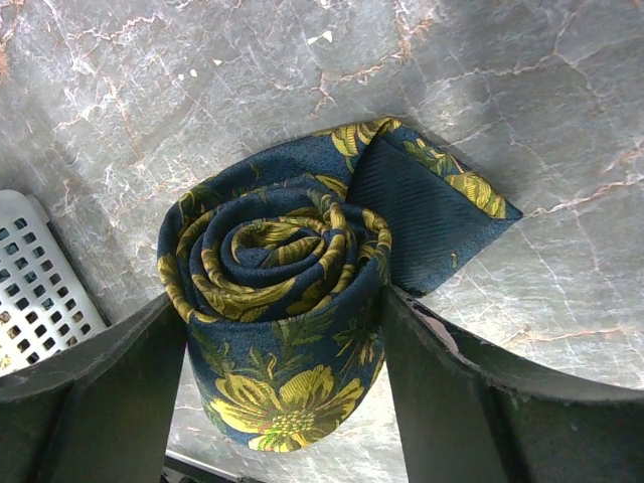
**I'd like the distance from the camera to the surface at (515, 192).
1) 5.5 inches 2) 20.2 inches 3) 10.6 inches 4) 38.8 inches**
1)

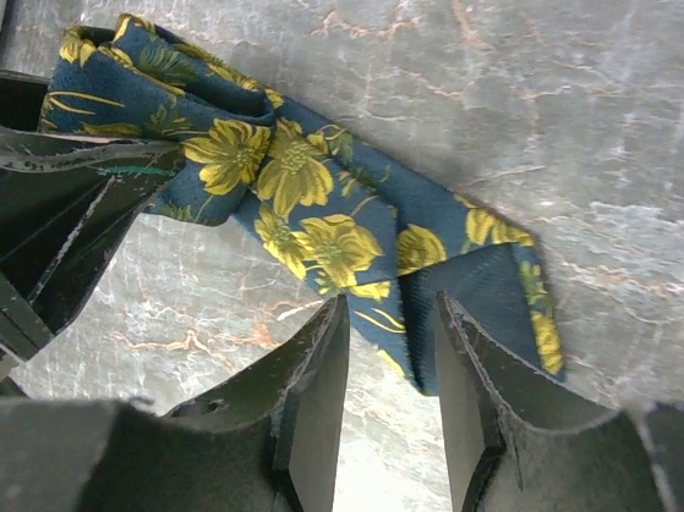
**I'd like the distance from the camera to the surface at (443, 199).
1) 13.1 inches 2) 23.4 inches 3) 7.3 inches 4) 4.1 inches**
3)

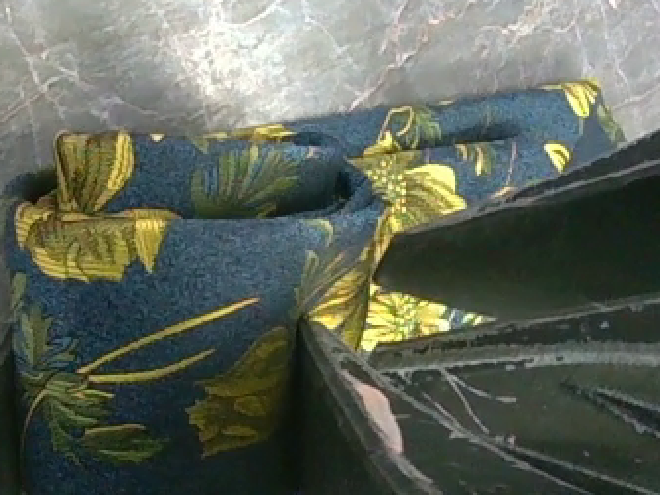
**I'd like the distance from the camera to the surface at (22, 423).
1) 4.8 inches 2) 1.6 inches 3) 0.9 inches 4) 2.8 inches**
1)

